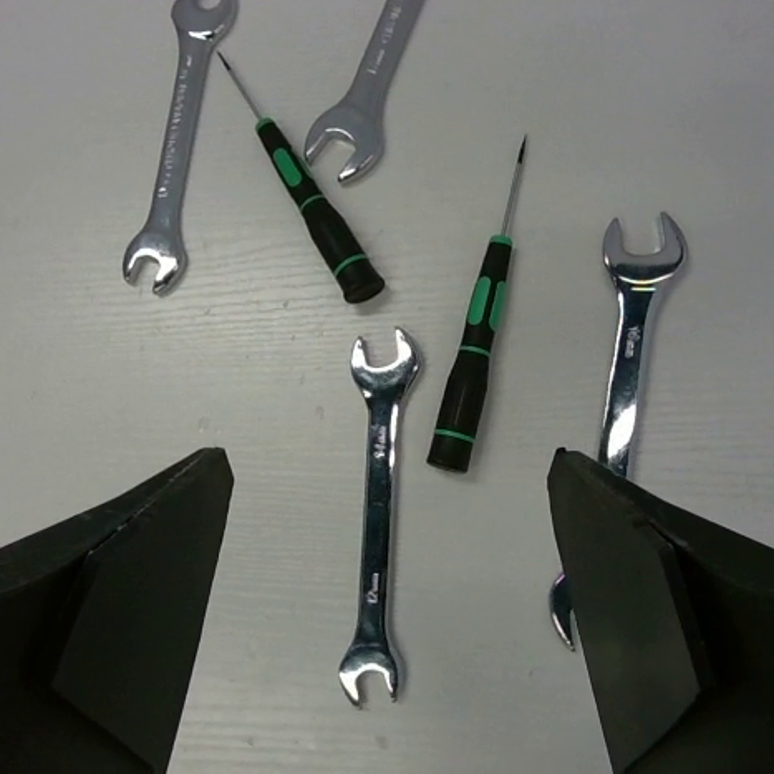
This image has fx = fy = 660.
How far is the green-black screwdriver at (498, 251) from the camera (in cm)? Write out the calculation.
True span ~ 14.4 cm
Endpoints: (447, 467), (527, 135)
Apparent span = sqrt((527 - 447)**2 + (467 - 135)**2) = 342 px
Depth = focal length * true span / apparent span = 660 * 14.4 / 342 = 27.8 cm
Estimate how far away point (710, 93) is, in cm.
26.6
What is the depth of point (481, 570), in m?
0.252
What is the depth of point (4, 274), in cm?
31.2
